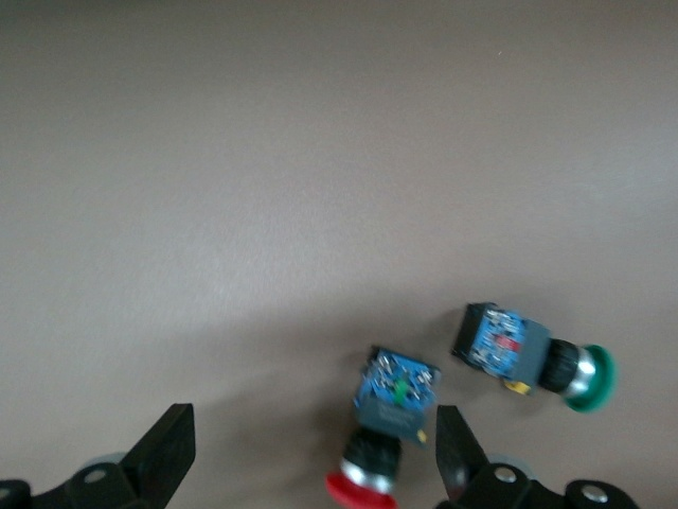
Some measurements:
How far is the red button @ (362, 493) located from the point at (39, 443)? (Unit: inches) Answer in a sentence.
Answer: It's about 6.7 inches.
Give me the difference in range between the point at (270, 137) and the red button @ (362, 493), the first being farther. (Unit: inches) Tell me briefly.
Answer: Approximately 1.3 inches.
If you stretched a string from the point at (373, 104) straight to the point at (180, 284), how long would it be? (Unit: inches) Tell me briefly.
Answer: Approximately 6.1 inches.
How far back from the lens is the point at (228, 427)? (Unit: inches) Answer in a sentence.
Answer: Its depth is about 8.8 inches.
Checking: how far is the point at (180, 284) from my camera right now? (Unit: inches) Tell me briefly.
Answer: About 9.0 inches from the camera.
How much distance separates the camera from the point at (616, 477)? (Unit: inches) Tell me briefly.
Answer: Roughly 9.7 inches.
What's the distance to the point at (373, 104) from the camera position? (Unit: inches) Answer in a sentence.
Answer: It's about 9.8 inches away.
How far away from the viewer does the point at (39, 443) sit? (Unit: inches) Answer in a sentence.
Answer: That's 8.4 inches.
